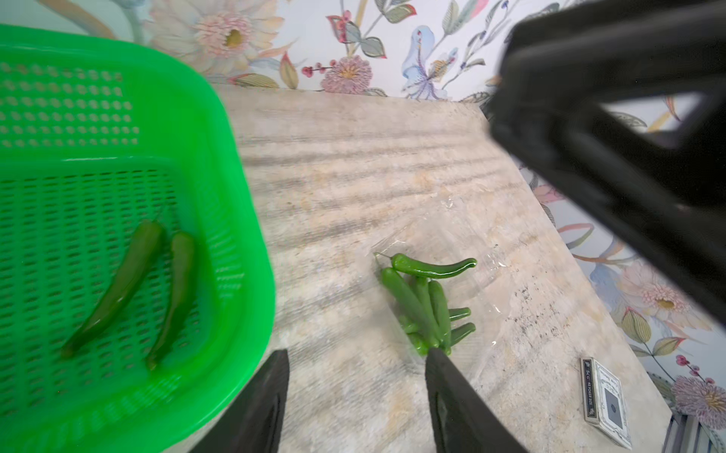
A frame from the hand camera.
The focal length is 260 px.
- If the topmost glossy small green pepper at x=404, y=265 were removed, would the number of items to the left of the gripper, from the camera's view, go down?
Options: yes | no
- no
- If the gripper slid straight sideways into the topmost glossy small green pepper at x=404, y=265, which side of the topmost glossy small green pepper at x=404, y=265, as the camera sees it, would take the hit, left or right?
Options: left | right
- left
